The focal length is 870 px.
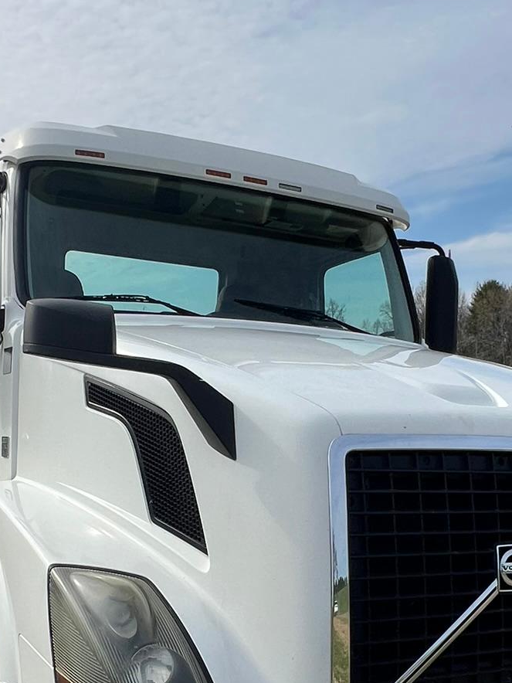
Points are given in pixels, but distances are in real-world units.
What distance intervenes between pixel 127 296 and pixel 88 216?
0.39 meters

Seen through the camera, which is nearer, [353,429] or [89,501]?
[353,429]

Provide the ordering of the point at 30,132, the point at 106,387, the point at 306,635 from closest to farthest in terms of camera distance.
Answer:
1. the point at 306,635
2. the point at 106,387
3. the point at 30,132

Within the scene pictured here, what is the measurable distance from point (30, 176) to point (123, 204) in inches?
15.0

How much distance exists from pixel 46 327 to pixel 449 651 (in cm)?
133

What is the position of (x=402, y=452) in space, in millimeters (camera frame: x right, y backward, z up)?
(375, -2235, -287)

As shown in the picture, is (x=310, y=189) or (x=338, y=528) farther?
(x=310, y=189)

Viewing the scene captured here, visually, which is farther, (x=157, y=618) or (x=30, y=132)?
(x=30, y=132)

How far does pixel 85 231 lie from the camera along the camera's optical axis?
3.62 metres

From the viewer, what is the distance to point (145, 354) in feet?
9.19

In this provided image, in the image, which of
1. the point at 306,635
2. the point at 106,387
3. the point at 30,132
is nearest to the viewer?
the point at 306,635

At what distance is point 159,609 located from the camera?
208cm

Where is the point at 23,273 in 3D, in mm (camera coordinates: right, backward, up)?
(-914, -3475, 256)

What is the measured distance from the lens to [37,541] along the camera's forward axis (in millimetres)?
2415

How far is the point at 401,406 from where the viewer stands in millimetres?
2330

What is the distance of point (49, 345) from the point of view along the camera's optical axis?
2267 millimetres

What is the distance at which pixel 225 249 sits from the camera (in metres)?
3.83

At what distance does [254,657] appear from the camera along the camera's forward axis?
2.02 metres

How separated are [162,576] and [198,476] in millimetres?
279

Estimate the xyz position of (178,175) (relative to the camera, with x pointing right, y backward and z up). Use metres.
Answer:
(-0.32, -3.74, 0.67)

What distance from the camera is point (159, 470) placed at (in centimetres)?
239

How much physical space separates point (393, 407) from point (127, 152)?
6.05 feet

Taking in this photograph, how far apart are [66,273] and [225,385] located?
136cm
